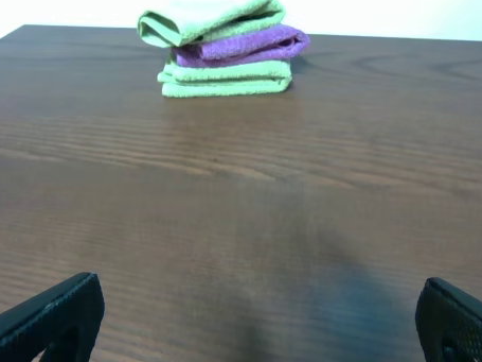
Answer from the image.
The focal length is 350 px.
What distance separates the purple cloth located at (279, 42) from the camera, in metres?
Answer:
0.42
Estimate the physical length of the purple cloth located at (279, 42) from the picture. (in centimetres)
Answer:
16
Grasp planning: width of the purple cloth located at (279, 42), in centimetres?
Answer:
3
